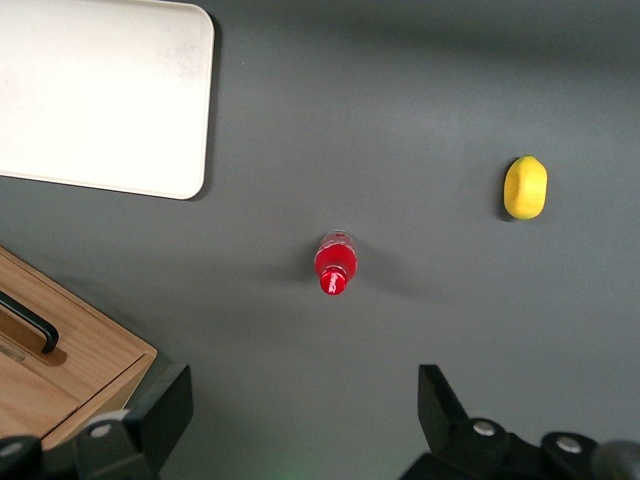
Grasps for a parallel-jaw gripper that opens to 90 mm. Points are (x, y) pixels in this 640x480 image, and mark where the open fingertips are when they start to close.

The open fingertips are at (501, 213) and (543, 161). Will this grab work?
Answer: Yes

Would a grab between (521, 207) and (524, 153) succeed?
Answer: No

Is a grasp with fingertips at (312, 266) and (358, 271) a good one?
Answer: Yes

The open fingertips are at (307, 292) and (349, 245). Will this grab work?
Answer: Yes

